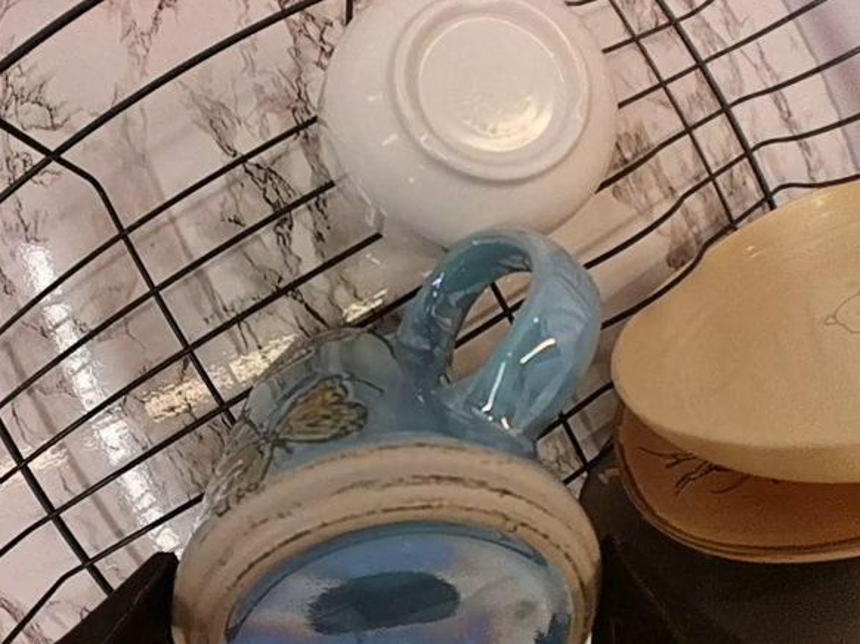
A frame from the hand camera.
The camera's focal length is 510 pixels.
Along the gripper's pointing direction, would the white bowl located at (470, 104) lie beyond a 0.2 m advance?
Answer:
No
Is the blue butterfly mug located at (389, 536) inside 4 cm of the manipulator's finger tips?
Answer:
Yes
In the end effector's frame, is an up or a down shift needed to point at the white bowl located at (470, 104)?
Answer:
up
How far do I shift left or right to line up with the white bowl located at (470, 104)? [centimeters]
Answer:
right by 2.5
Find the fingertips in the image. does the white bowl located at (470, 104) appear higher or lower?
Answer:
Higher
